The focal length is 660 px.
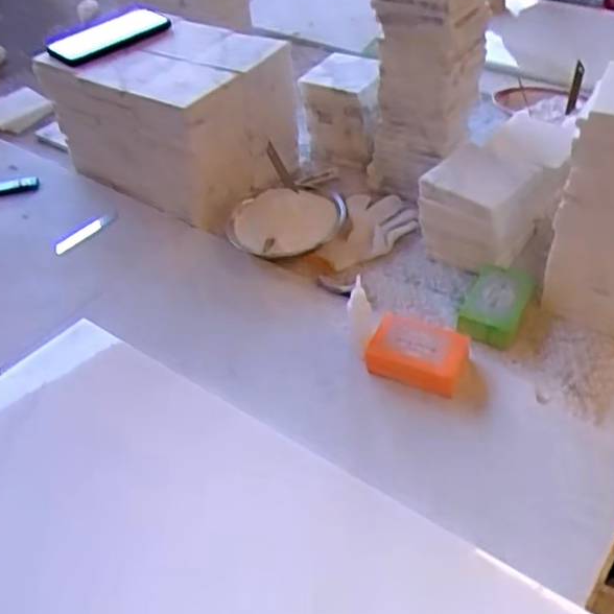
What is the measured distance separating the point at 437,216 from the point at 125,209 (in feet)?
1.522

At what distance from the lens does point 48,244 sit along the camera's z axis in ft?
2.974

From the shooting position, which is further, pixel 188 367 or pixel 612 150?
pixel 188 367

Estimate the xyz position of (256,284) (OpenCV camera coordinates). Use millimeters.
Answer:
(-62, -28, 807)

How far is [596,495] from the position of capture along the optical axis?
573 mm

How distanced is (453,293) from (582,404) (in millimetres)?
195

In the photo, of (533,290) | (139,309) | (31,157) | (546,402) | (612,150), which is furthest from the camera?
(31,157)

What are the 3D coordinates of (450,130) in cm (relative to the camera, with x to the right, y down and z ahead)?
(18.5, -22.8, 84.2)

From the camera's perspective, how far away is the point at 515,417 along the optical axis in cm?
64.9

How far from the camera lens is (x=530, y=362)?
686mm

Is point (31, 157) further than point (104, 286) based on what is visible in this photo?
Yes

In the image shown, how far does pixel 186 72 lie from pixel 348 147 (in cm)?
25.9

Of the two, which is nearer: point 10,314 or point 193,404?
point 193,404

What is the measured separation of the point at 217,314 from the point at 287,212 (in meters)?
0.178

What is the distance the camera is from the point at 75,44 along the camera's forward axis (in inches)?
35.87

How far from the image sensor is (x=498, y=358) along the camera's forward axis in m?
0.692

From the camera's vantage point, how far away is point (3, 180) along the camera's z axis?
104.0 cm

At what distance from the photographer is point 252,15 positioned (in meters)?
1.384

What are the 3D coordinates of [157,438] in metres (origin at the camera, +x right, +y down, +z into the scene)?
(-0.146, 0.128, 0.641)

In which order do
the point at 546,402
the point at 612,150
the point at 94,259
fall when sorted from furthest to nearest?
the point at 94,259, the point at 546,402, the point at 612,150

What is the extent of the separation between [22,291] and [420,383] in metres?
0.530

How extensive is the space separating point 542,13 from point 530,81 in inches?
15.52

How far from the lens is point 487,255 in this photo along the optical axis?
2.537ft
